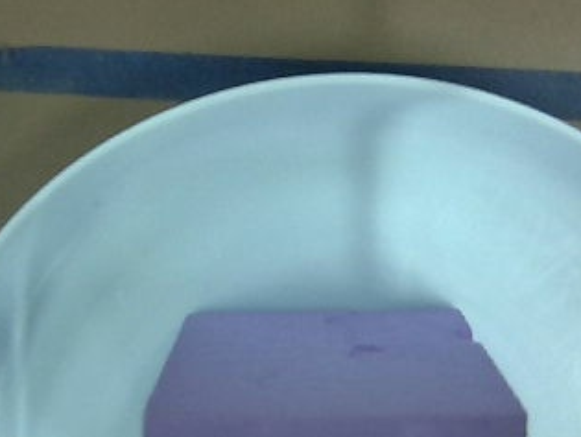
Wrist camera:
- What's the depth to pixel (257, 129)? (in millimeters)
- The camera is 185 mm from pixel (257, 129).
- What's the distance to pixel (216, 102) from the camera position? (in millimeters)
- Maybe 178 mm.
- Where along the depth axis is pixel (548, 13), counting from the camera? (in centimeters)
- It's roughly 19 cm from the lens.
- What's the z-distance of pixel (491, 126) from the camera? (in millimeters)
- It's 181 mm away.
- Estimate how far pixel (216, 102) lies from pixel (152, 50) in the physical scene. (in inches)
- That's roughly 1 in.
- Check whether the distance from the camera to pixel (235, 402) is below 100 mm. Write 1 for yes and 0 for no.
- 0
